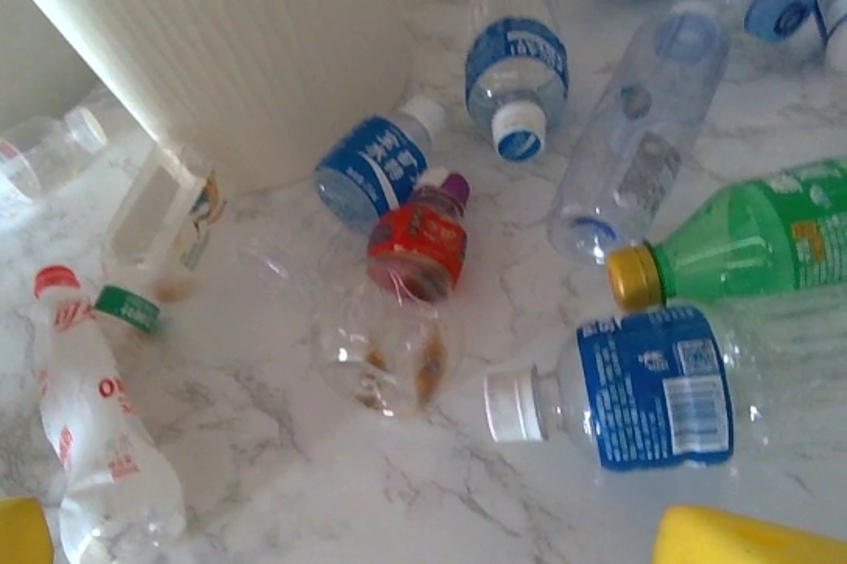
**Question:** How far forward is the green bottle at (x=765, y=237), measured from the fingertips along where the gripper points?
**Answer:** around 16.5 cm

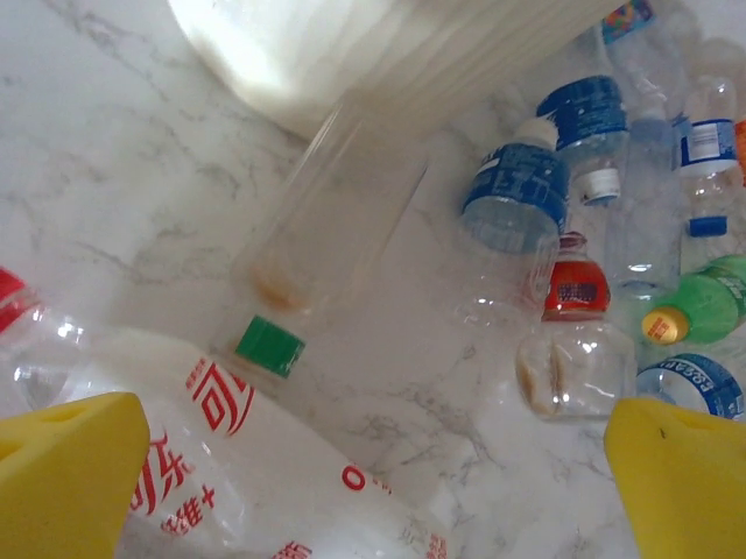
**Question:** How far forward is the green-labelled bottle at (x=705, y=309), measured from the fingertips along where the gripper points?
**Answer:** around 24.1 cm

